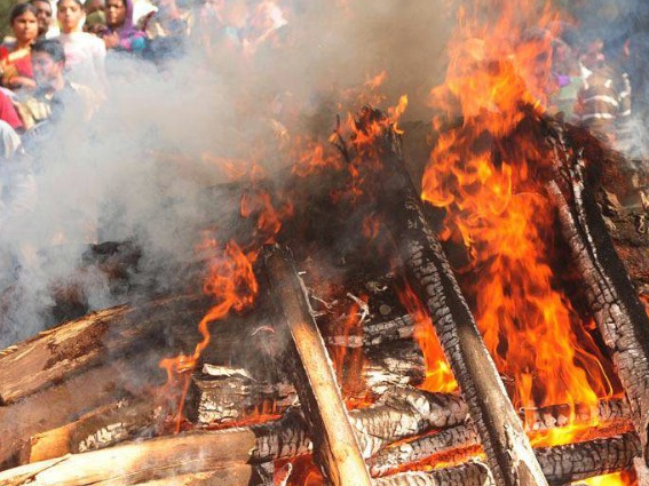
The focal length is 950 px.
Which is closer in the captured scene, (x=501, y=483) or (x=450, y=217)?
(x=501, y=483)

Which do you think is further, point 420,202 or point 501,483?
point 420,202

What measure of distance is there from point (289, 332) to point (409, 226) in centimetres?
81

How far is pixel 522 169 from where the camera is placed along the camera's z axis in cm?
459

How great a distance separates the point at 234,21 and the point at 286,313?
336 centimetres

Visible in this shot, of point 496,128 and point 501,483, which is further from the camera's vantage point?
point 496,128

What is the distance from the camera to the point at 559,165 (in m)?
4.49

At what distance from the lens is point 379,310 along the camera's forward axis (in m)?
4.17

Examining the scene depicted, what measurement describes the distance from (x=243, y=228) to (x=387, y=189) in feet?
2.28

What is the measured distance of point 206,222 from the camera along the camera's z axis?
4.40 metres

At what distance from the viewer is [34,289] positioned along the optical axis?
14.3 feet

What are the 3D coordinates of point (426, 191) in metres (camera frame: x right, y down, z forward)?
(0.51, -0.26, 4.74)

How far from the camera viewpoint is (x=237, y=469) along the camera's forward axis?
359 cm

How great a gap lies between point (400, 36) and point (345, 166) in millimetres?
1357

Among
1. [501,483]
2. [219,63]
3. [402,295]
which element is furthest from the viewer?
[219,63]

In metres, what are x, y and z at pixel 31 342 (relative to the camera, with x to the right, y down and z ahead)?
(-1.19, 0.41, 3.83)

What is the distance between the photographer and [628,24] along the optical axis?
21.2ft

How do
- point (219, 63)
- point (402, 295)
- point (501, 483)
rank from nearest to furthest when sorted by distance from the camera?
point (501, 483) < point (402, 295) < point (219, 63)

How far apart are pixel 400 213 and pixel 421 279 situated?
380 mm

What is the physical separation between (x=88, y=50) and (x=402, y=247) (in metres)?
6.06

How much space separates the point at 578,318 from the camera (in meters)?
4.35

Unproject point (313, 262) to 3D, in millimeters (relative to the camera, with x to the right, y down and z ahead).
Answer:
(-52, 88, 4293)

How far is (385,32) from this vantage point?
559cm
